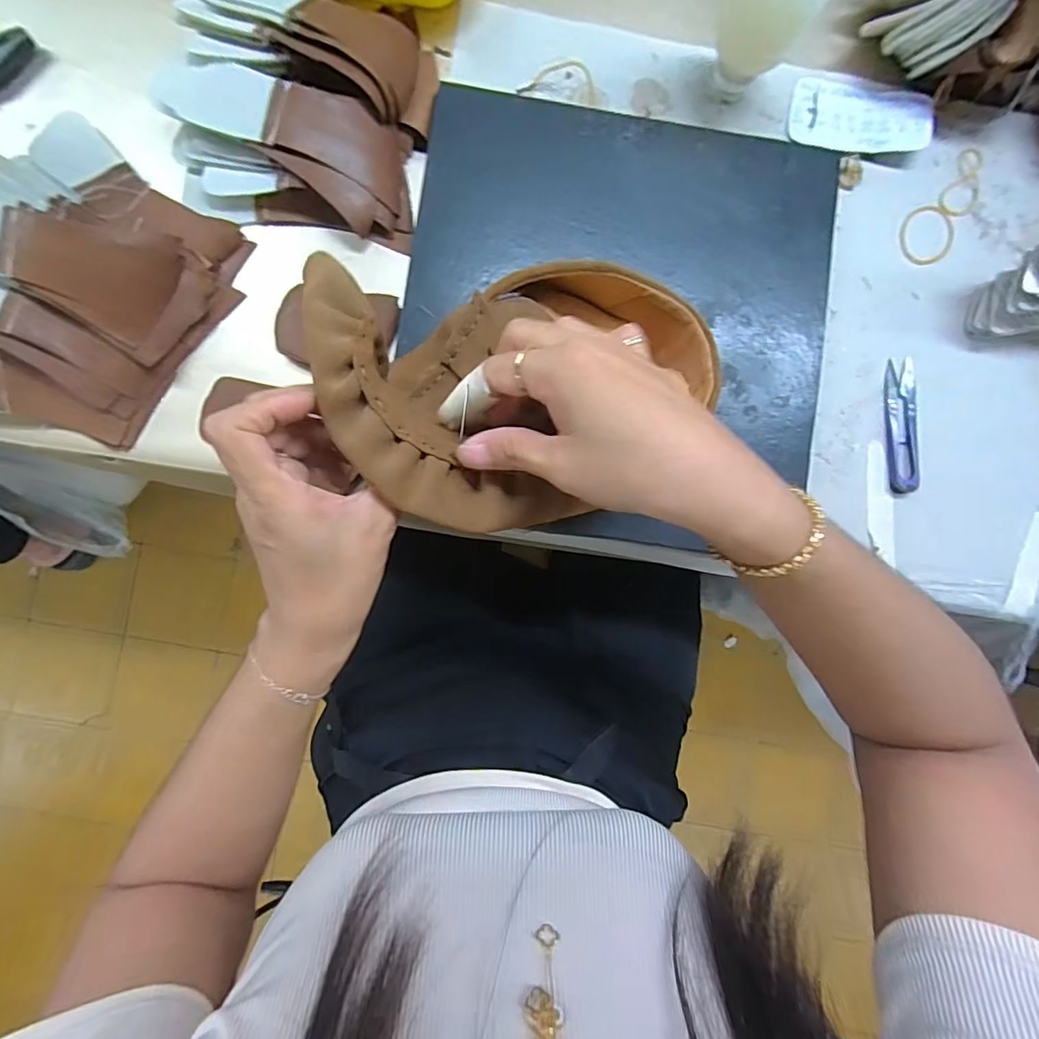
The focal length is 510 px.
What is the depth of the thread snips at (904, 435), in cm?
39.3
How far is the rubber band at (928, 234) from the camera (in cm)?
39.8
